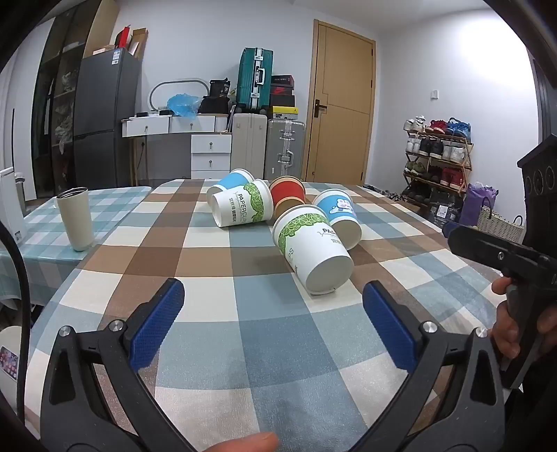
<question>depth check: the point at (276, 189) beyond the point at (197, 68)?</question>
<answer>No</answer>
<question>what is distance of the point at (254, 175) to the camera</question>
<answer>201.8 cm</answer>
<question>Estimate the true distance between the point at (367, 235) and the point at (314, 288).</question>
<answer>21.1 cm</answer>
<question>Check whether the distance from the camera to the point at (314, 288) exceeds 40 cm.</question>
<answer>No</answer>
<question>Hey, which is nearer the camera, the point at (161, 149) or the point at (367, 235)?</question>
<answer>The point at (367, 235)</answer>
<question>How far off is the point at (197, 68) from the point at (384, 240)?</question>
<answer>262.7 cm</answer>
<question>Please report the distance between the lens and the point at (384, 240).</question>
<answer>35.7 cm</answer>
